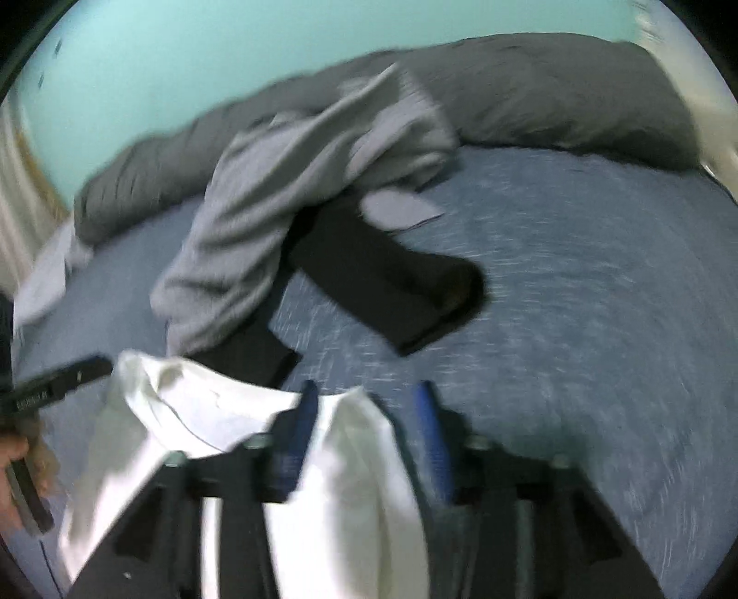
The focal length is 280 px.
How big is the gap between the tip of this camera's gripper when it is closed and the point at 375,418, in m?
0.025

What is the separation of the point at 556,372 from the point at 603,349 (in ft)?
0.159

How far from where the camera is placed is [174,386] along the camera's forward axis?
7.34 inches

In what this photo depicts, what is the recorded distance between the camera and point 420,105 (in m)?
0.296

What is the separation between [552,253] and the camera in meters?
0.220

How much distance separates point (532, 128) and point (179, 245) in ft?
2.121

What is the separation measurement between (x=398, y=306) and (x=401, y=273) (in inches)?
0.94

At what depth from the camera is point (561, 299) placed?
7.40 inches

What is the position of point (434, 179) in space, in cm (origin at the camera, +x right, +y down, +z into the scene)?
(9.5, -19.1, 35.2)

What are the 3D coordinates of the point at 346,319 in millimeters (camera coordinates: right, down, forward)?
(-16, 2, 225)

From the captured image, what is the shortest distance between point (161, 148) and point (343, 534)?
2.910 ft

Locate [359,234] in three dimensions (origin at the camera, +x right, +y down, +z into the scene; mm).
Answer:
(-6, -66, 221)

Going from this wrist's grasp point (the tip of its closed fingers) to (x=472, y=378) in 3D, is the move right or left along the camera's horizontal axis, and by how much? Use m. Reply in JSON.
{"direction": "right", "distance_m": 0.067}

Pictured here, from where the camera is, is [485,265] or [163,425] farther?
[485,265]

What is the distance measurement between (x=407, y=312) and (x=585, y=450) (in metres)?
0.155

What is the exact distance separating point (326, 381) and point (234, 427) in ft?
0.240

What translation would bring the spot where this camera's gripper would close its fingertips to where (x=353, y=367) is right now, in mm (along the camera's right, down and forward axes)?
(-10, -1, 66)

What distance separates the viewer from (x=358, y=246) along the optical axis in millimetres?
219

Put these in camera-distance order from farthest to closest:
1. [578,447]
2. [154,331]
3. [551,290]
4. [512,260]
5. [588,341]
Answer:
[154,331] > [512,260] > [551,290] > [588,341] > [578,447]

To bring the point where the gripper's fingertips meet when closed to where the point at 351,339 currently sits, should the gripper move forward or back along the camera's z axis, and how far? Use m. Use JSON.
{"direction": "forward", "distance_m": 0.082}

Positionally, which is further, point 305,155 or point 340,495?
point 305,155

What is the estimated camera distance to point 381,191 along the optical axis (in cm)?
31.5

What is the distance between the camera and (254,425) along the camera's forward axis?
167 millimetres

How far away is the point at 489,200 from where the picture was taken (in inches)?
11.59

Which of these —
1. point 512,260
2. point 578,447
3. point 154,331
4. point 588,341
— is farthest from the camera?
point 154,331

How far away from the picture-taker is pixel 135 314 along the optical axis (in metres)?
0.313

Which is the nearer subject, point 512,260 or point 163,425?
point 163,425
